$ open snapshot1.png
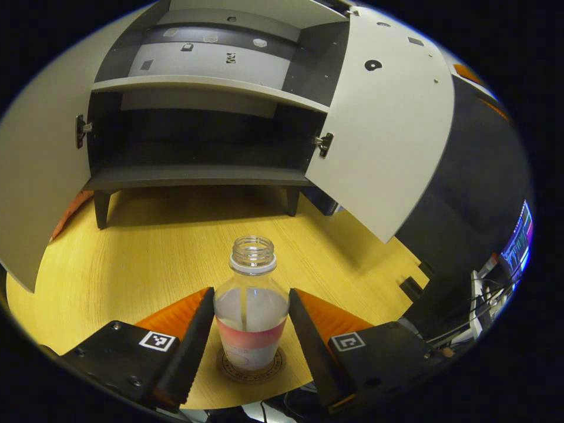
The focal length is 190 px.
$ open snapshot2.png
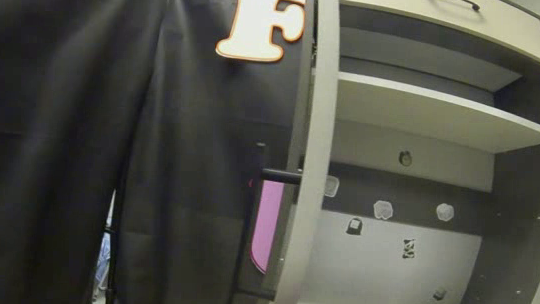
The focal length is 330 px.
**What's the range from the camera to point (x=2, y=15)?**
It's about 31.8 centimeters away.

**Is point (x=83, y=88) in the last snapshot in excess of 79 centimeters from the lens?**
No

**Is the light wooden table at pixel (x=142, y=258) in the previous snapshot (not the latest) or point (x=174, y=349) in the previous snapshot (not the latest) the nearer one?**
Should be point (x=174, y=349) in the previous snapshot (not the latest).

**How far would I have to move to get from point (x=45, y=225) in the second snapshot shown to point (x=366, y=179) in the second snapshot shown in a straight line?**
roughly 68.1 centimeters

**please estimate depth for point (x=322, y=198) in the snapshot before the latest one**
The depth is 54.2 centimeters.

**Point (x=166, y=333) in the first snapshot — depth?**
About 6.6 centimeters.

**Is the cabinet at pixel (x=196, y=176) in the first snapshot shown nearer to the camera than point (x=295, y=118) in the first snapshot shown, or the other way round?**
Should be the cabinet at pixel (x=196, y=176) in the first snapshot shown.

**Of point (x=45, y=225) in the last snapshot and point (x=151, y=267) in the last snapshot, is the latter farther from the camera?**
Yes

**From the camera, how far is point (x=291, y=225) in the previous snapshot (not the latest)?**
Somewhere near 44.7 centimeters.

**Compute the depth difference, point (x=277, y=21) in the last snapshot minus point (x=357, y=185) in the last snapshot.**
15.6 centimeters more distance.

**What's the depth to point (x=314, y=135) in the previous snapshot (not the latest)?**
Somewhere near 39.6 centimeters.

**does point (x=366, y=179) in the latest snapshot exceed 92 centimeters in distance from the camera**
No

